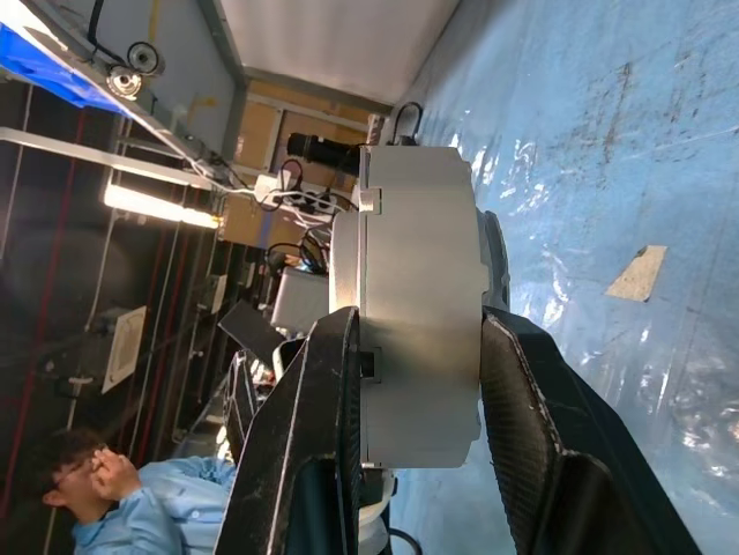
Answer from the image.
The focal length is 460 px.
How much is the distance from the thick grey drum at (x=423, y=323) to the spot at pixel (x=144, y=537), in millimeters? -> 1172 millimeters.
How much deeper does the spot at pixel (x=491, y=145) sit in the image than the thick grey drum at (x=423, y=323), in millimeters? -> 379 millimeters.
Give the depth of the spot at pixel (x=491, y=238) relative to the camera. Give it in millimeters. -> 119 millimeters.
Of the two, the spot at pixel (x=560, y=254) and the spot at pixel (x=144, y=537), which one is farther back? -> The spot at pixel (x=144, y=537).
the spot at pixel (x=163, y=98) further from lens than the spot at pixel (x=170, y=518) -> No.
